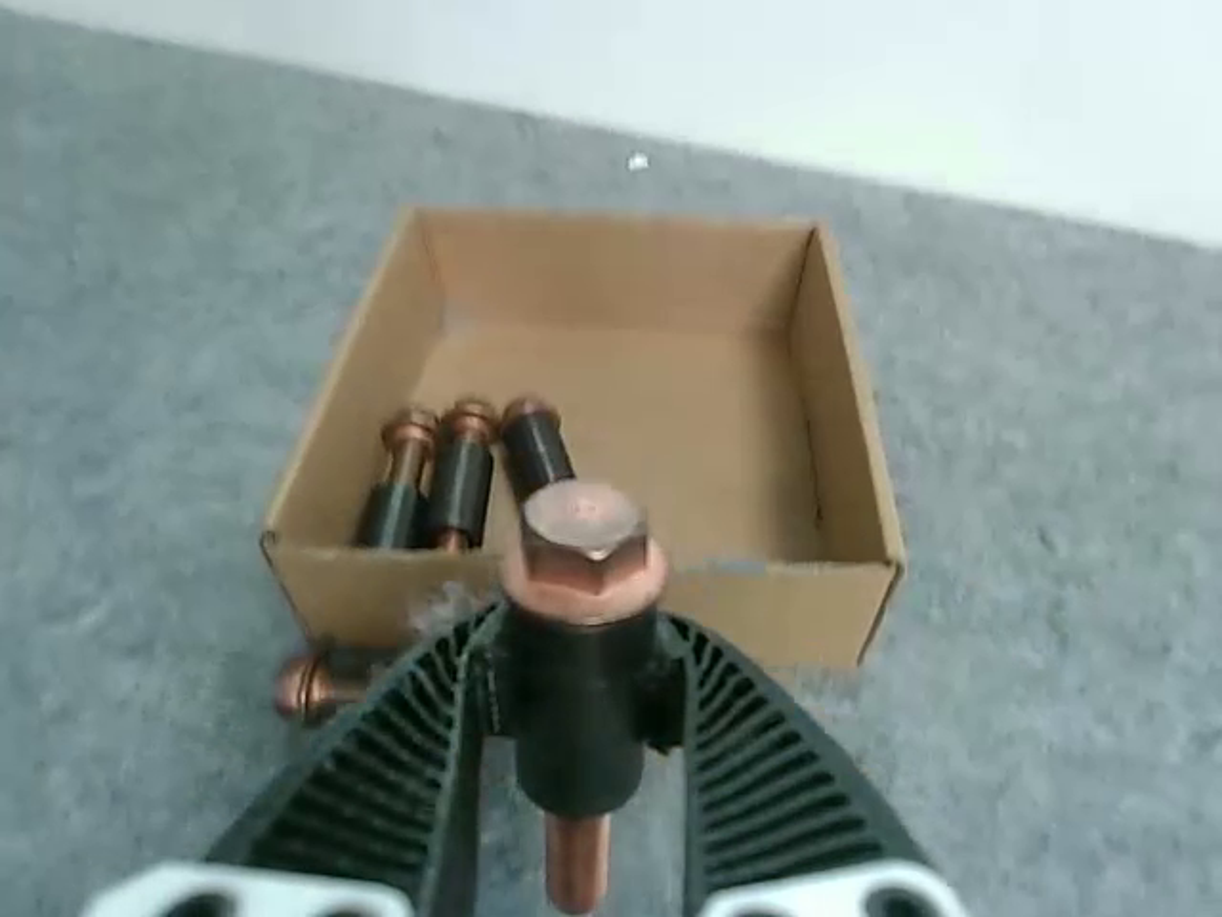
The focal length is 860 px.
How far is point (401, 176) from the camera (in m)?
0.426
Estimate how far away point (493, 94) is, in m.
0.481
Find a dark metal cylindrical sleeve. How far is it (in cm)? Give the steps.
Location: (464, 459)
Opposite edges: (431, 486), (490, 495)
Apparent size = √((490 − 431)² + (495 − 486)²) = 60 px
Physical size ≈ 1.8 cm
Distance from the camera = focal length × physical size / apparent size = 860 × 1.8 / 60 = 25.8 cm
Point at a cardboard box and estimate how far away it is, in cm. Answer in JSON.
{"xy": [690, 344], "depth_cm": 33.6}
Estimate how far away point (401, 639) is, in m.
0.229
